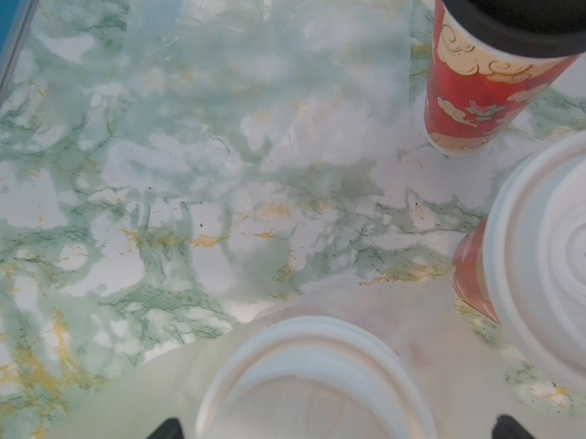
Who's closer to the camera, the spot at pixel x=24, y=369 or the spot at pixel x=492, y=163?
The spot at pixel x=492, y=163.
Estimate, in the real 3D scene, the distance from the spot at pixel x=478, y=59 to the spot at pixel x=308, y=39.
~8.1 inches.
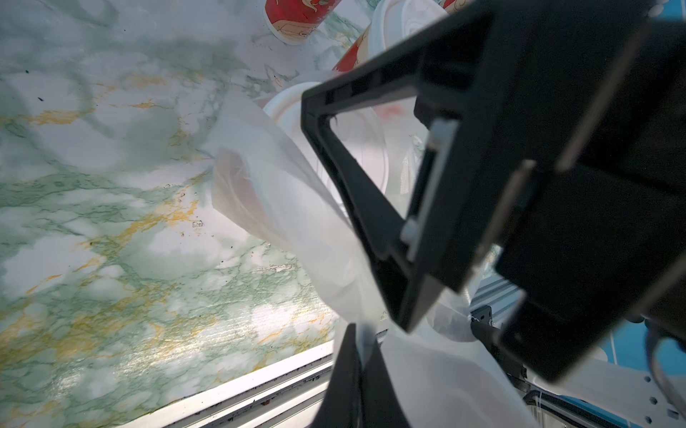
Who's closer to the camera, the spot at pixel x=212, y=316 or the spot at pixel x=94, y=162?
The spot at pixel x=94, y=162.
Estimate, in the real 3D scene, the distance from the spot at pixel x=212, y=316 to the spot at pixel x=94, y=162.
~6.6 inches.
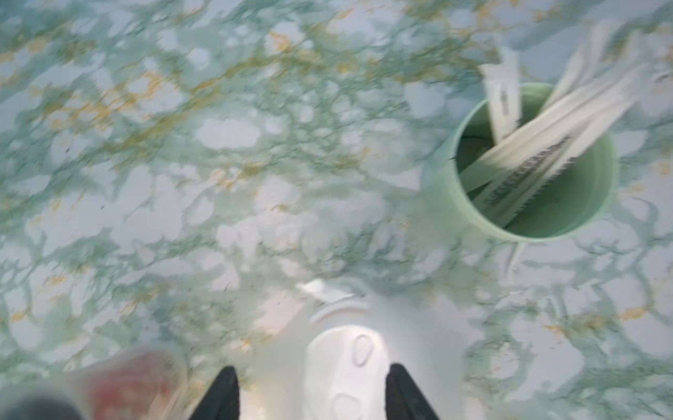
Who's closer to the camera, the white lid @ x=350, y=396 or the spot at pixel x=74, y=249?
The white lid @ x=350, y=396.
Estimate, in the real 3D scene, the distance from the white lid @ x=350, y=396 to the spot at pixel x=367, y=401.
~0.4 inches.
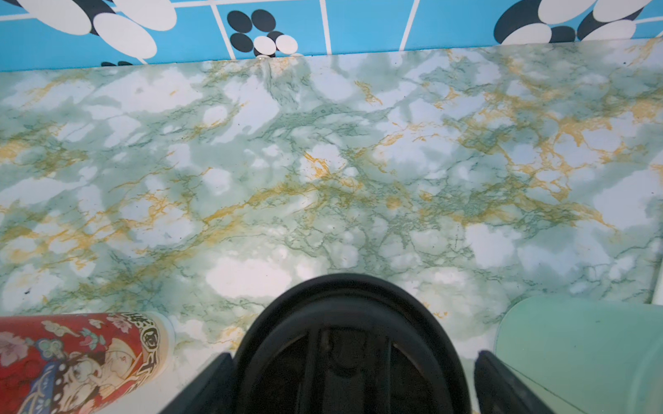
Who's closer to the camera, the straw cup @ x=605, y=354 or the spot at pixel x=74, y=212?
The straw cup @ x=605, y=354.
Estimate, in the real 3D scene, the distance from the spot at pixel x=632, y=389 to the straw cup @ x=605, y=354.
~0.7 inches.
